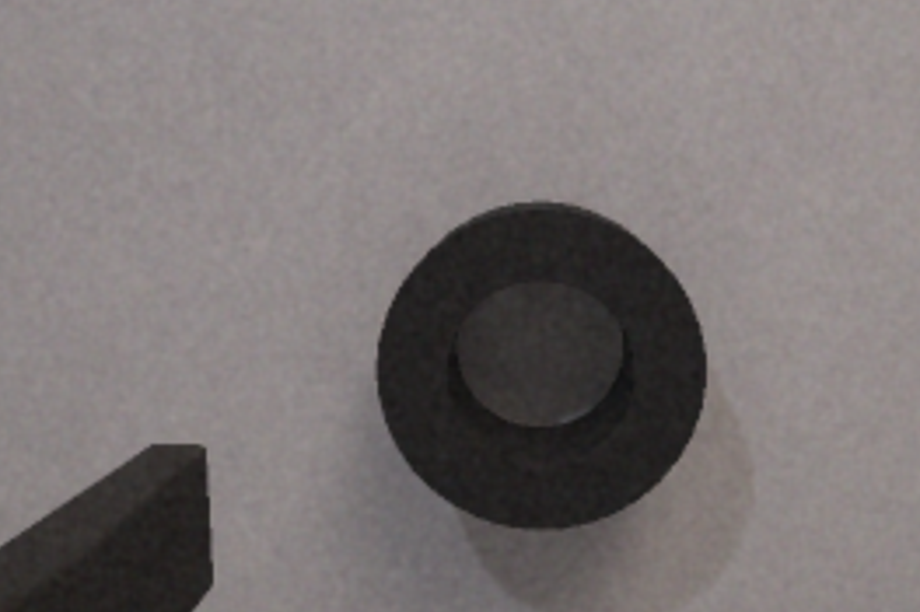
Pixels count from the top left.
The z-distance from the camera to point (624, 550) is sixteen centimetres.
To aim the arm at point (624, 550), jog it one centimetre right and three centimetres down.
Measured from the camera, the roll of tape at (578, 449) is fourteen centimetres away.
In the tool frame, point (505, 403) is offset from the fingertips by one centimetre left, zero centimetres up and five centimetres forward.
